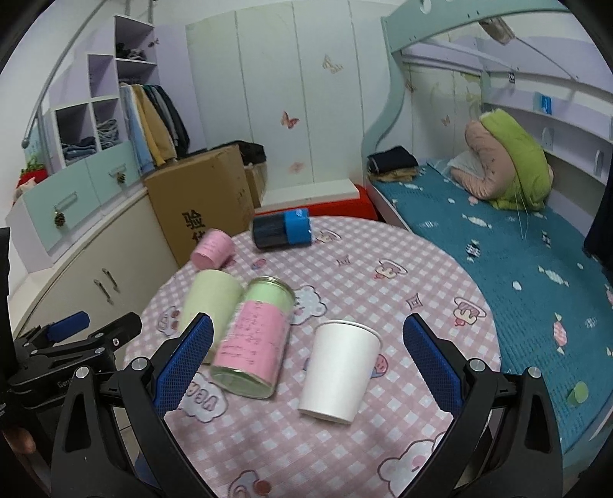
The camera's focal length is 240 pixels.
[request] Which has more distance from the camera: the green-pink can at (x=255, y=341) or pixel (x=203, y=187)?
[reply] pixel (x=203, y=187)
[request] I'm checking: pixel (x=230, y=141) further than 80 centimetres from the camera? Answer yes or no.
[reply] yes
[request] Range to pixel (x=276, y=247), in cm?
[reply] 46.7 centimetres
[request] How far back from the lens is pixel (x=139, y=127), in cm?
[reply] 90.6 centimetres
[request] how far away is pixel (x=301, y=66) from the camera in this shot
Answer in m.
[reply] 1.250 metres
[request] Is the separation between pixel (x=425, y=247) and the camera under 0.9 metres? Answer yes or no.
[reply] yes
